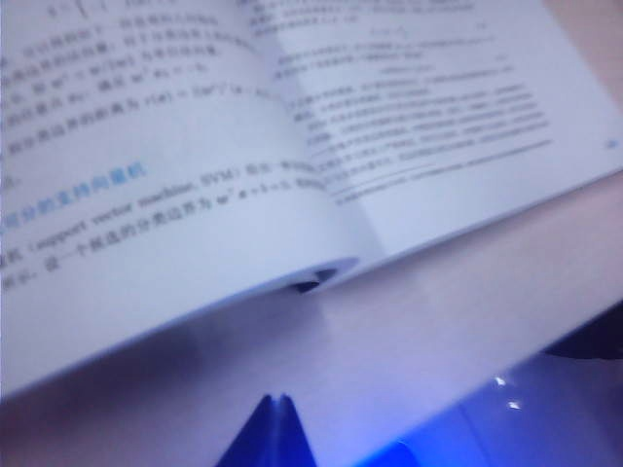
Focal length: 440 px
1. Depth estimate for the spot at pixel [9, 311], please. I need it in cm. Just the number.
8.8
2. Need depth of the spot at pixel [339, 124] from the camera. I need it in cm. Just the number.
17.0
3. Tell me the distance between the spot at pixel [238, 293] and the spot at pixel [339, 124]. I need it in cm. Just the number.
9.4
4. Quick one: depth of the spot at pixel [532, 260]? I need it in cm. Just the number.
18.9
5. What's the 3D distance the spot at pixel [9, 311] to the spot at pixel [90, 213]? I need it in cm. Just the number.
2.5
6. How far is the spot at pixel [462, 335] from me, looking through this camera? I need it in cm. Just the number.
16.9
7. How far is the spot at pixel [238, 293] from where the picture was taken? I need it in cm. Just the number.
9.9
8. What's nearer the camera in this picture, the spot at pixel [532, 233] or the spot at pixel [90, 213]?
spot at pixel [90, 213]
